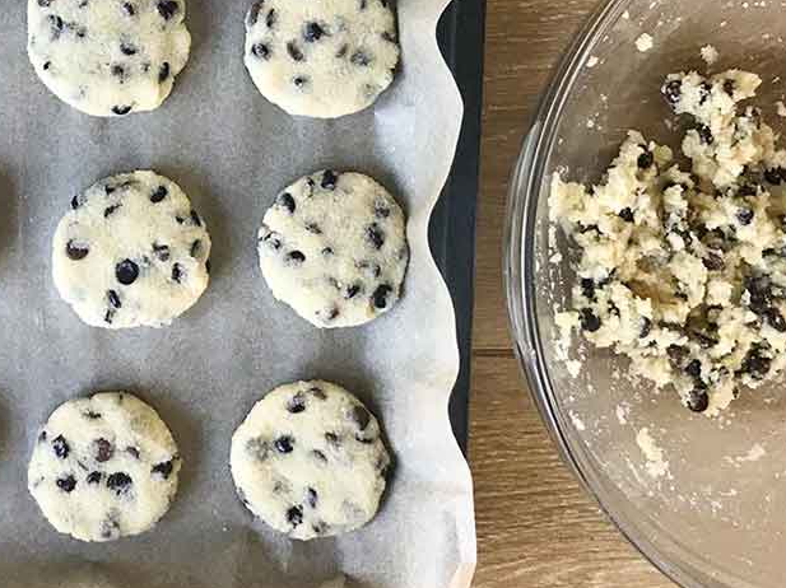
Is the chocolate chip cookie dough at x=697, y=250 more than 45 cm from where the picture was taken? Yes.
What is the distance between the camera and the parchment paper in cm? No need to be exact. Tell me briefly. It's 66 cm away.
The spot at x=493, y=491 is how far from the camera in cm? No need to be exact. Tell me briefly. Estimated at 68 cm.
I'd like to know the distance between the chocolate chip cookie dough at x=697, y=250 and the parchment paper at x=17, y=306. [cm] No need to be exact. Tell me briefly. Around 24 cm.
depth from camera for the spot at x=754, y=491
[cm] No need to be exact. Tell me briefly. Somewhere near 66 cm.
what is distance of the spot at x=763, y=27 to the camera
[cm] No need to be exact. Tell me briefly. The camera is 65 cm from the spot at x=763, y=27.
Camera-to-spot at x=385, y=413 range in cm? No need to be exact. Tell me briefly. Depth: 66 cm.
